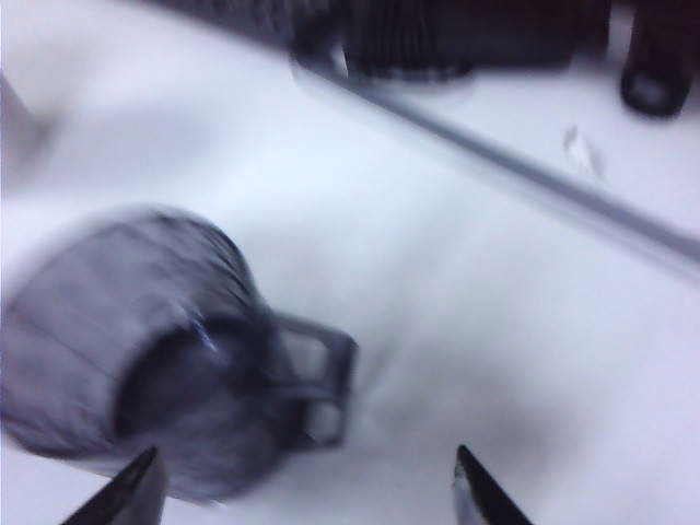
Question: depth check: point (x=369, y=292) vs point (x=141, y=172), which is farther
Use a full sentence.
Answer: Of point (x=369, y=292) and point (x=141, y=172), the one sitting further away is point (x=141, y=172).

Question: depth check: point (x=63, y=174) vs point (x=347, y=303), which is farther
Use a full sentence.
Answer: Of point (x=63, y=174) and point (x=347, y=303), the one sitting further away is point (x=63, y=174).

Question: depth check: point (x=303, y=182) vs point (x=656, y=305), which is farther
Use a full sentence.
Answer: Of point (x=303, y=182) and point (x=656, y=305), the one sitting further away is point (x=303, y=182).

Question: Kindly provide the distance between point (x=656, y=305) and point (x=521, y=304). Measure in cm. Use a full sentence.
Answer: Point (x=521, y=304) lies at a distance from point (x=656, y=305) of about 5.9 cm.

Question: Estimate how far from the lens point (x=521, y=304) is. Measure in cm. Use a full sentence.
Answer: Relative to the camera, point (x=521, y=304) sits at a depth of 23.1 cm.

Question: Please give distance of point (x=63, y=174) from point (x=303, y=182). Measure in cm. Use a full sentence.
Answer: Measured point to point, point (x=63, y=174) and point (x=303, y=182) are 15.2 cm apart.

